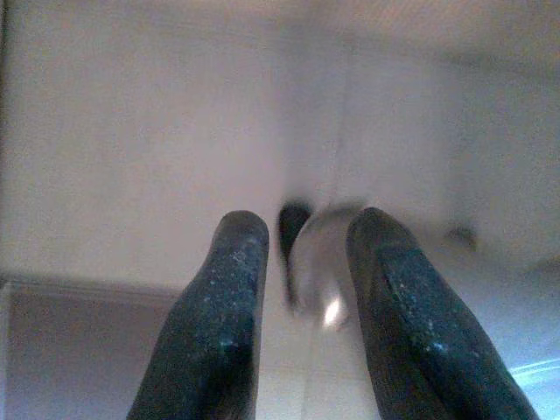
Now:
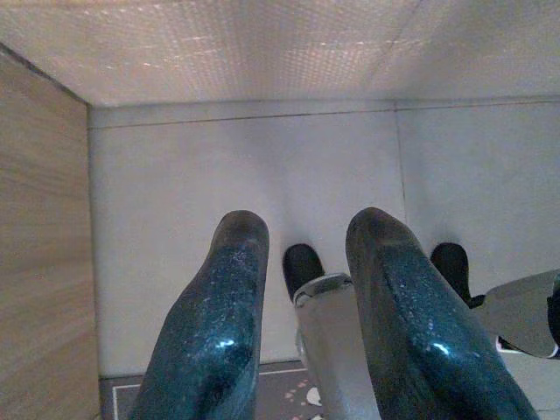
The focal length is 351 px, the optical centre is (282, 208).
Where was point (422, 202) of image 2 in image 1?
[349, 174]
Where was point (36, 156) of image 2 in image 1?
out of view
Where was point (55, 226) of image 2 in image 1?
out of view
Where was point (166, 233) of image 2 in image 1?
[89, 165]
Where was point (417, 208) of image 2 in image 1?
[343, 180]
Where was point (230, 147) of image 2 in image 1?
[160, 89]
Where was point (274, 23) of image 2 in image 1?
out of view
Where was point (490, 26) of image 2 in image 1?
out of view
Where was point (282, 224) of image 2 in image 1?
[202, 174]
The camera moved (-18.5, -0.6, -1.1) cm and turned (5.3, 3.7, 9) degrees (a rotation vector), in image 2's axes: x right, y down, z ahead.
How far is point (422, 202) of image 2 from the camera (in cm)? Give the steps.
Match in image 1: (349, 174)
Lens distortion: small
Without the rotation = (349, 174) rotated by (-5.3, -3.7, -9) degrees = (322, 198)
Parallax in x = 322 - 422 = -100 px
Pixels from centre = 322 - 282 = 40 px
Depth = (focal length * move right - pixels from centre * move ahead) / parallax = (351 * (-18.5) - 40 * (-1.1)) / (-100) = (-6493.5 - (-44)) / (-100) = -6449.5 / (-100) = 64.5 cm
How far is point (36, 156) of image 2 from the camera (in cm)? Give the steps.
Match in image 1: out of view, so can't triangulate
Depth by eye: about 45.2 cm
